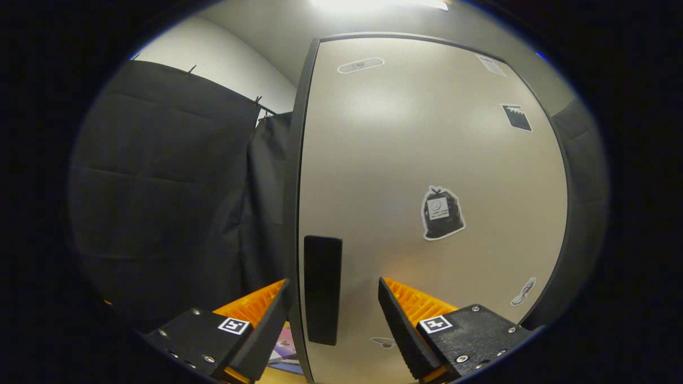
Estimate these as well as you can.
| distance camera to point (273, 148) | 87.8 cm |
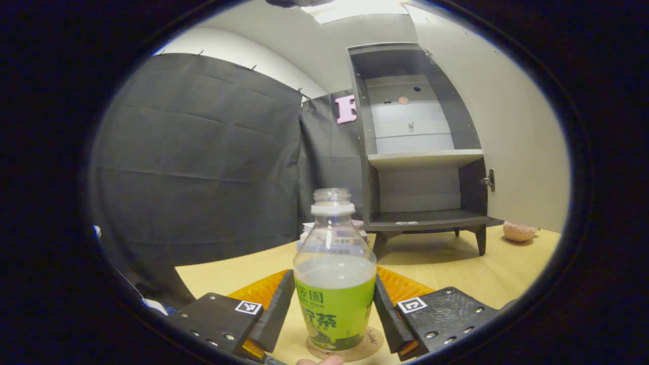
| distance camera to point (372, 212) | 45.7 cm |
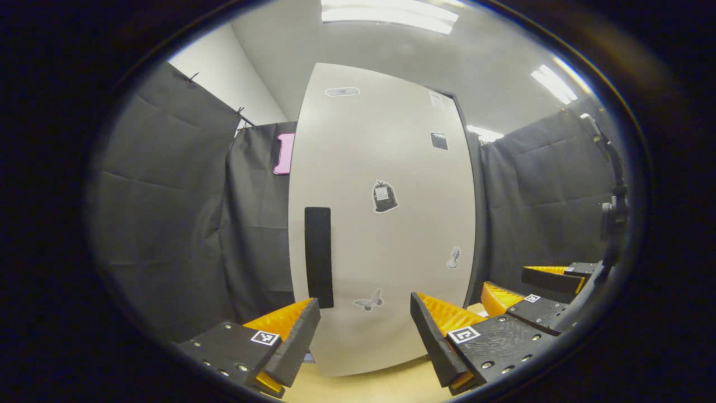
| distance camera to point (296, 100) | 215.6 cm |
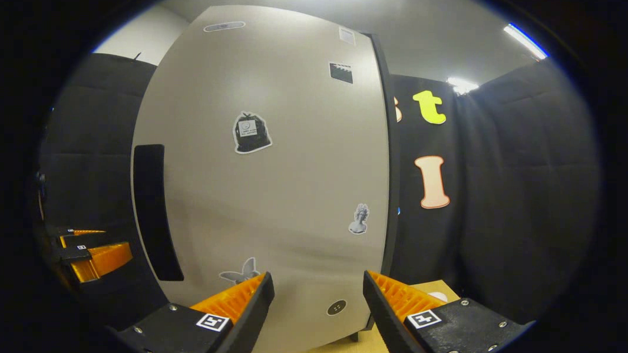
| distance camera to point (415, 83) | 103.9 cm |
